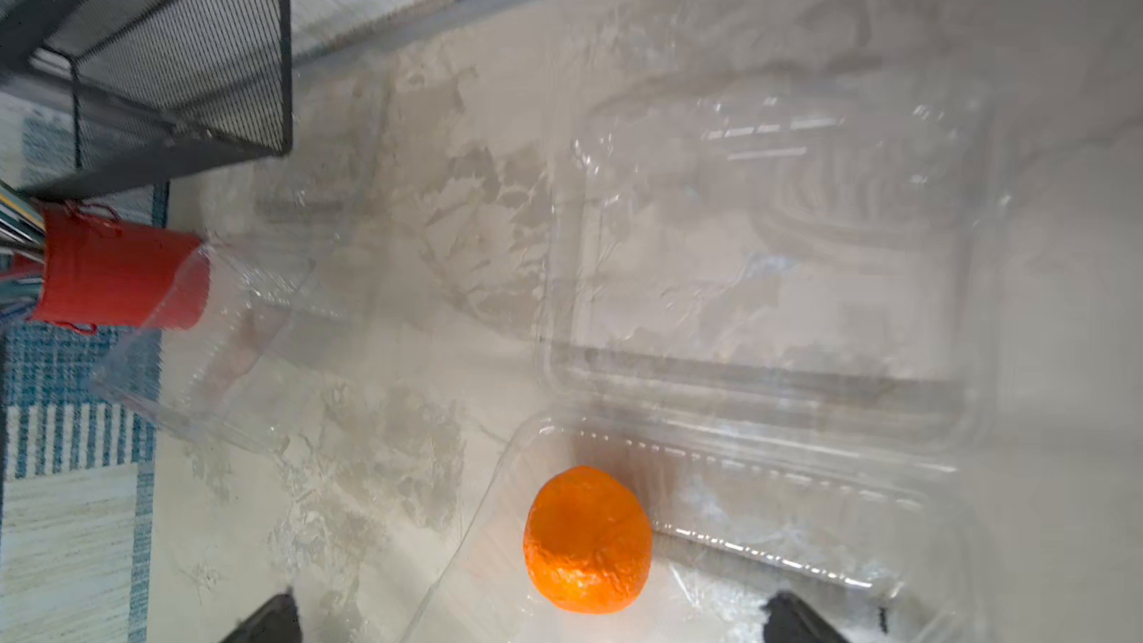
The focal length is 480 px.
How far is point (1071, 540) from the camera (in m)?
0.160
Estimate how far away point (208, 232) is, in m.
0.461
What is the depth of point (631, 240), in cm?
24.1
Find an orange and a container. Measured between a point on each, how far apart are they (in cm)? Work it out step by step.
Orange: pixel (590, 533), depth ≈ 20.5 cm
Container: pixel (765, 347), depth ≈ 20.8 cm
Gap across the image ≈ 10.7 cm
Depth gap = 20.8 - 20.5 = 0.3 cm
Straight-line distance = √(gap across the image² + depth gap²) = √(10.7² + 0.3²) = 10.7 cm
